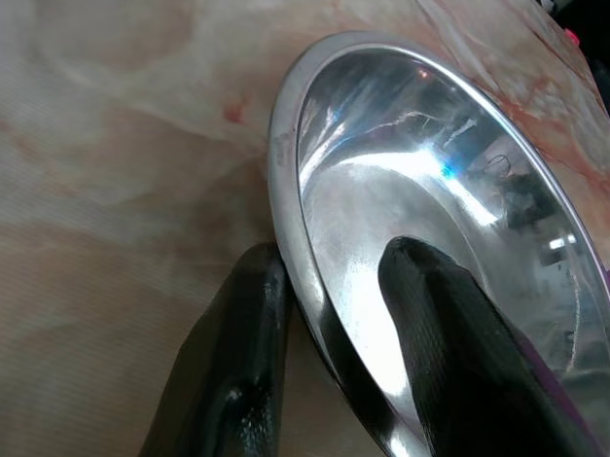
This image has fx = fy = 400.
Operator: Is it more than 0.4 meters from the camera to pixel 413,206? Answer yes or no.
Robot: no
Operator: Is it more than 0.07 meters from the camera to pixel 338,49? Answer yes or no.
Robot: yes
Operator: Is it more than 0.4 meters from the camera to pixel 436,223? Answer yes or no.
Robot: no
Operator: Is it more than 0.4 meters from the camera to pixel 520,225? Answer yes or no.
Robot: no
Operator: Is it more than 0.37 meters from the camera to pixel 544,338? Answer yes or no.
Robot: no
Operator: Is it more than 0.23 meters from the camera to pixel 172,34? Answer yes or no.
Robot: no
